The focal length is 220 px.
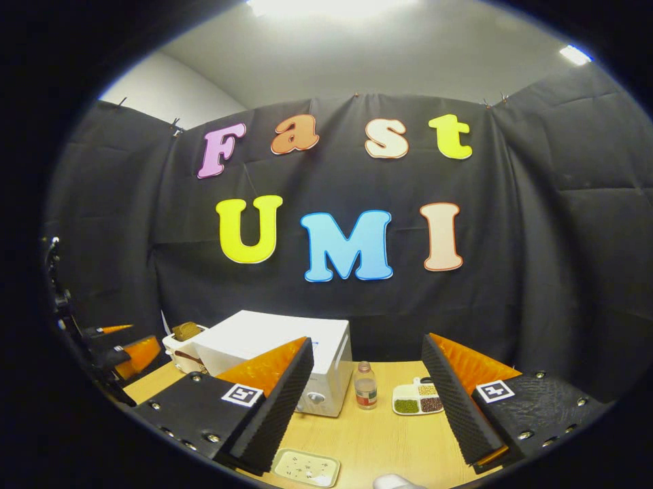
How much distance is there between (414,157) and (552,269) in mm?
765

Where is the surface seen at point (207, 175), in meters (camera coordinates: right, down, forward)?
(-0.616, -0.388, 0.939)

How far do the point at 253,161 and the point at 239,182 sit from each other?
0.12 meters

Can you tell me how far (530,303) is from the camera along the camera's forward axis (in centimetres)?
52.4

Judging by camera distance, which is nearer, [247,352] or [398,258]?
[247,352]

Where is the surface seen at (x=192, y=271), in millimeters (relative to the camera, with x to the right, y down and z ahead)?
(-676, 141, 931)

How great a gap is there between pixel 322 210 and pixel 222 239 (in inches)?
19.36

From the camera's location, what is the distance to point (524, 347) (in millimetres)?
485

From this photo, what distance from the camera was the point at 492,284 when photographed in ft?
2.38

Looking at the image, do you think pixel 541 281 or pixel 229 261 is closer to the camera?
pixel 541 281

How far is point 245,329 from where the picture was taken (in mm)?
609

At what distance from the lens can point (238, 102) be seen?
173.4 cm

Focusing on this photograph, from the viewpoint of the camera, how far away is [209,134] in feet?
3.09

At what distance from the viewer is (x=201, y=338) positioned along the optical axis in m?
0.52

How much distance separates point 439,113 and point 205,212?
127.1 cm

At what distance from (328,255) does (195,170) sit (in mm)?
873

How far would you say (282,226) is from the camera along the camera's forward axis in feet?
2.98

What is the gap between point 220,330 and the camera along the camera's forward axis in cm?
58.8

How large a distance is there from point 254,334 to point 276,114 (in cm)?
109.3

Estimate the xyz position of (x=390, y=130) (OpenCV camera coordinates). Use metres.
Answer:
(0.265, -0.596, 0.842)

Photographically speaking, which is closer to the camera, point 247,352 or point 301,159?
point 247,352
